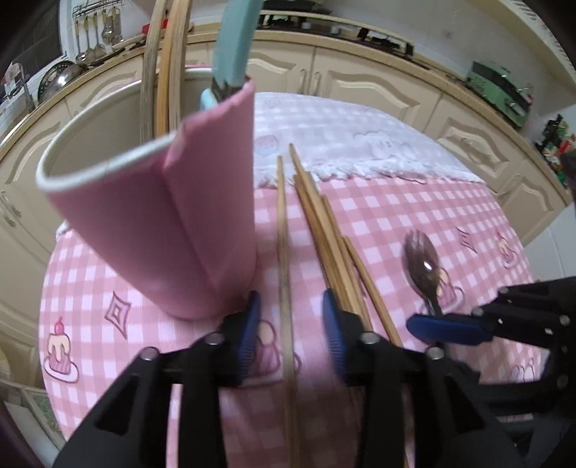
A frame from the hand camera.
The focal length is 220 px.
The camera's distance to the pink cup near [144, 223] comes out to 46 millimetres.
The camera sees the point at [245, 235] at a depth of 94 millimetres.
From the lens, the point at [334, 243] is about 149 millimetres away.
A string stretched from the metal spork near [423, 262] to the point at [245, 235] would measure 128 millimetres.
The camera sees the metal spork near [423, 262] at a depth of 142 millimetres.
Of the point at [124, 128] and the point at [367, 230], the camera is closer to the point at [124, 128].
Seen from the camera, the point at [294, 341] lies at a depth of 119 millimetres.
